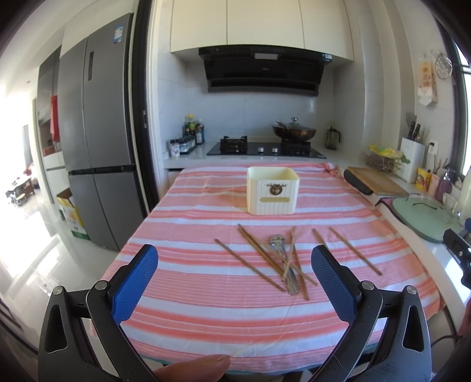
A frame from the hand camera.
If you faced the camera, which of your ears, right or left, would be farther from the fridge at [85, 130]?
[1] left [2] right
[1] left
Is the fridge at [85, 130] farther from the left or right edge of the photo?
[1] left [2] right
[2] right
